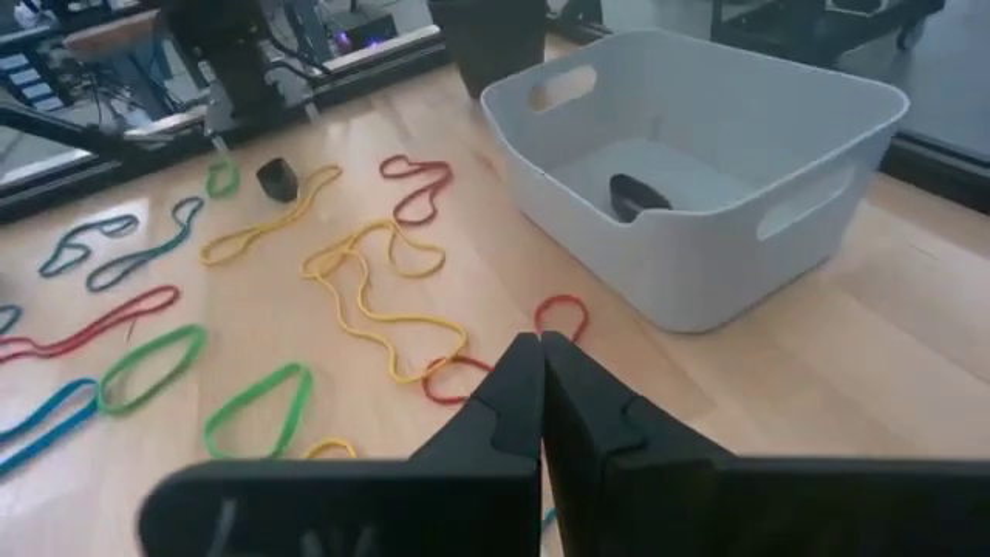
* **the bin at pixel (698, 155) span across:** 20.2 centimeters
